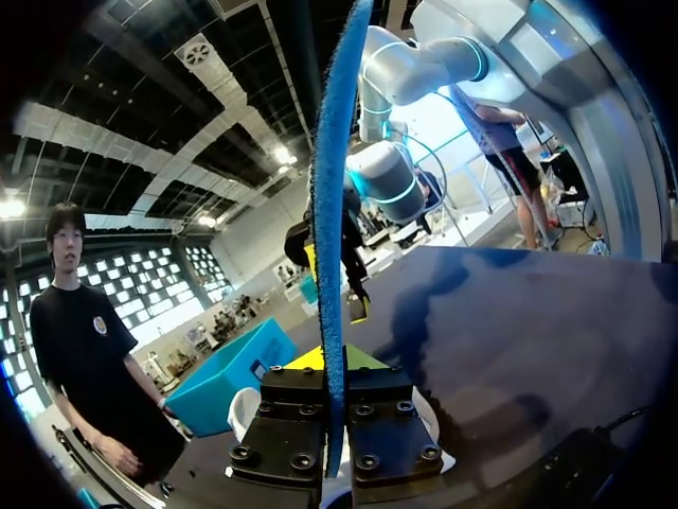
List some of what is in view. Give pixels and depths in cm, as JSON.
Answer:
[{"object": "shoe", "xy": [246, 407], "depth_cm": 15.1}, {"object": "insole", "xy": [333, 211], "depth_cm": 6.0}]

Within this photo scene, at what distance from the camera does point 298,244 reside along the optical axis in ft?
1.064

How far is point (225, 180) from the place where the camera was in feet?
21.861

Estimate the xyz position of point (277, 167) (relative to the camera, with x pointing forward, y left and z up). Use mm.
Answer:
(7769, 2279, 3508)

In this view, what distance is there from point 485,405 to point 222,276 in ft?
31.524

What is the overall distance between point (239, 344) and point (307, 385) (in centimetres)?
79.1

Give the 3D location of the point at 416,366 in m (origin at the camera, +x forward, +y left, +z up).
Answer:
(0.300, -0.122, -0.163)

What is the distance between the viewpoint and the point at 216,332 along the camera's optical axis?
713.2cm

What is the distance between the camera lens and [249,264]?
832.4 cm

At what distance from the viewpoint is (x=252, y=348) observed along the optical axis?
513 millimetres

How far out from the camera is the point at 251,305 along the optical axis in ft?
26.225

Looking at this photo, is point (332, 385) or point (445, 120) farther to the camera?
point (445, 120)

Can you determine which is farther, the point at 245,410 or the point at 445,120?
the point at 445,120

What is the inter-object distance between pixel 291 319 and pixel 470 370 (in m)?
5.234

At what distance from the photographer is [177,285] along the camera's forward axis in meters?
7.292

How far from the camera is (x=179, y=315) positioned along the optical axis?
673.4 centimetres

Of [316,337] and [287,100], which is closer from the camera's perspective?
[316,337]

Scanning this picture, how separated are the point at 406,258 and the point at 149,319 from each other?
327.13 inches
